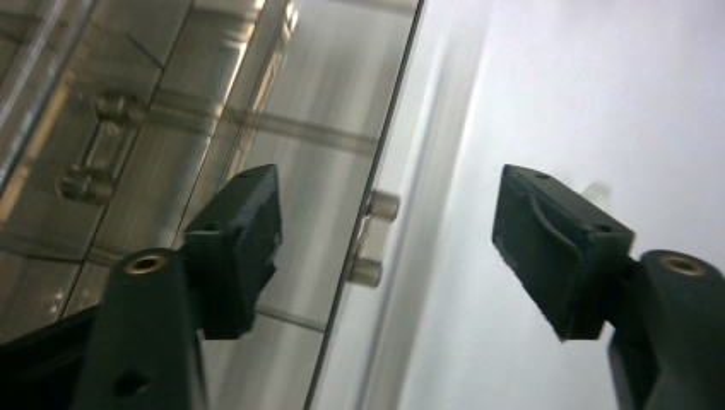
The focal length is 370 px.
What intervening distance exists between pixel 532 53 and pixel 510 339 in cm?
14.3

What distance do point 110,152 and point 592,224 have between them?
12.7 centimetres

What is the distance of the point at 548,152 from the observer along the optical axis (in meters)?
0.179

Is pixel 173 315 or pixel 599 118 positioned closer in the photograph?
pixel 173 315

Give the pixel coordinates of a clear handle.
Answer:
(371, 240)

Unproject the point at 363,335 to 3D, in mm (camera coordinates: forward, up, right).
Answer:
(170, -60, 0)

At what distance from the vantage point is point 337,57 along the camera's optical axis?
0.680 ft

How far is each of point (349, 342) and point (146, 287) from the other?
4.69 inches

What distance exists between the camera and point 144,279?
0.069m

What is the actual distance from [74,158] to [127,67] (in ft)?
0.109

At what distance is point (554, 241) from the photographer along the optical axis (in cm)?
7.5

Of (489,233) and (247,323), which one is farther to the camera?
(489,233)

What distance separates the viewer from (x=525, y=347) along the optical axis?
16.0 centimetres

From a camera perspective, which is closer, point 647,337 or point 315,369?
point 647,337

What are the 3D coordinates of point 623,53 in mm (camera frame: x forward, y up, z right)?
(186, 77, 132)

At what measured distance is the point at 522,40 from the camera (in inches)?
7.68

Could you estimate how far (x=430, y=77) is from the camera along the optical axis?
19.7 centimetres

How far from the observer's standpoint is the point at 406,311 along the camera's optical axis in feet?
0.559
